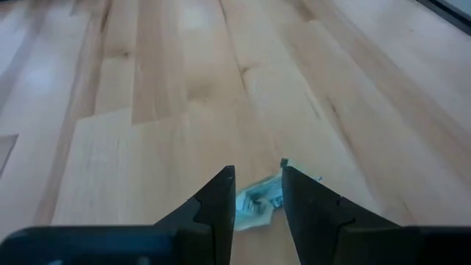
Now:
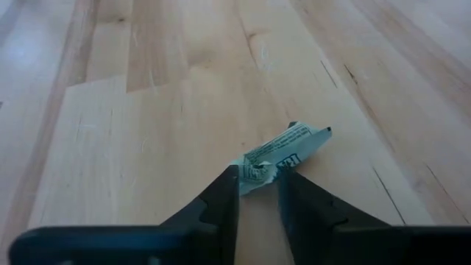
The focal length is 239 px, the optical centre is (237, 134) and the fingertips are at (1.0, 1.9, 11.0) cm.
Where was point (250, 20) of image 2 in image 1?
[244, 55]
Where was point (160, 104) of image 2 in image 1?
[162, 137]
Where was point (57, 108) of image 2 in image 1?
[69, 140]
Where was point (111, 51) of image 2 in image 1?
[117, 84]
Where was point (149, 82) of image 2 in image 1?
[152, 115]
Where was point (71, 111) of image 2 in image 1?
[81, 143]
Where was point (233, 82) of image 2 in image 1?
[228, 115]
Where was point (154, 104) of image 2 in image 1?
[157, 137]
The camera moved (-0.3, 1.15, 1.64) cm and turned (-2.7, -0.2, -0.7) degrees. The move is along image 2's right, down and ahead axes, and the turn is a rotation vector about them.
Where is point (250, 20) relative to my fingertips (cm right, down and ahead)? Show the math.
In image 1: (244, 55)
Lens distortion: small
Corrected for the turn = (244, 55) rotated by (2.7, 0.2, 0.7) degrees = (246, 42)
Disparity in y = 42 - 20 = 22 px
Pixels from centre = 42 - 134 = -92 px
Depth = (focal length * move down - pixels from centre * move ahead) / disparity = (239 * 1.15 - (-92) * 1.64) / 22 = (274.85 - (-150.88)) / 22 = 425.73 / 22 = 19.4 cm
Right of the camera = (x - centre x) * depth / focal length = (250 - 237) * 19.4 / 239 = 1.1 cm
Down from the camera = (y - centre y) * depth / focal length = (20 - 134) * 19.4 / 239 = -9.3 cm
From the fingertips = (right, down, depth) - fingertips = (1.1, -9.3, 19.4) - (1.0, 1.9, 11.0) = (0.1, -11.2, 8.4) cm
Would closing now pinch that exact spot? no
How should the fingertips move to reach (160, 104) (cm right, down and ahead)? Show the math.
In image 1: (162, 137)
Lens distortion: small
Corrected for the turn = (162, 137) rotated by (2.7, 0.2, 0.7) degrees = (163, 125)
Disparity in y = 125 - 104 = 21 px
Pixels from centre = 125 - 134 = -9 px
Depth = (focal length * move down - pixels from centre * move ahead) / disparity = (239 * 1.15 - (-9) * 1.64) / 21 = (274.85 - (-14.76)) / 21 = 289.61 / 21 = 13.8 cm
Right of the camera = (x - centre x) * depth / focal length = (160 - 237) * 13.8 / 239 = -4.4 cm
Down from the camera = (y - centre y) * depth / focal length = (104 - 134) * 13.8 / 239 = -1.7 cm
From the fingertips = (right, down, depth) - fingertips = (-4.4, -1.7, 13.8) - (1.0, 1.9, 11.0) = (-5.4, -3.6, 2.8) cm
Would closing now pinch that exact spot? no
